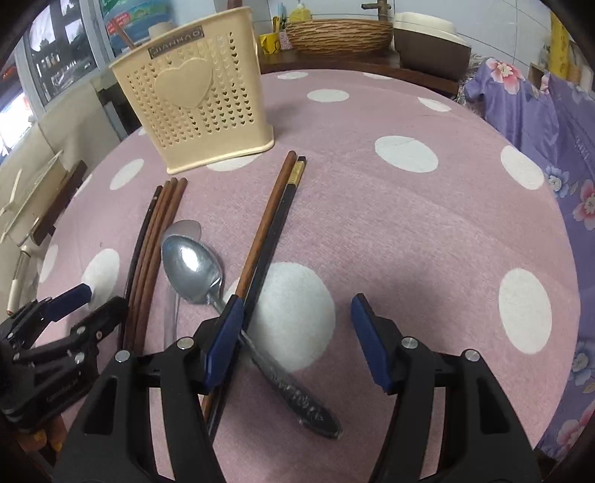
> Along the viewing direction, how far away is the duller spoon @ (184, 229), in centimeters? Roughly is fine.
It's 17 centimeters away.
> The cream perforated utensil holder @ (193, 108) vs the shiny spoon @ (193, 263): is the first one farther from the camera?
Yes.
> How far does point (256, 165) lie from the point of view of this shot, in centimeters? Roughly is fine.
Roughly 22 centimeters from the viewpoint.
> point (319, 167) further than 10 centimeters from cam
Yes.
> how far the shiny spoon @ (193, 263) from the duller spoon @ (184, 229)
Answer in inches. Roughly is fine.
Close to 2 inches.
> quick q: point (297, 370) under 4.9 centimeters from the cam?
No.
